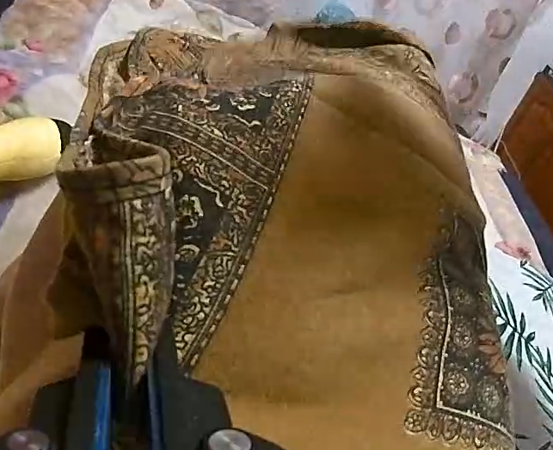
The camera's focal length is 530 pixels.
- Depth estimate for the mustard patterned cloth at [343, 268], please.
- Roughly 0.157 metres.
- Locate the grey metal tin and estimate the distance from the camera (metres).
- I can't tell, because I don't see any grey metal tin.
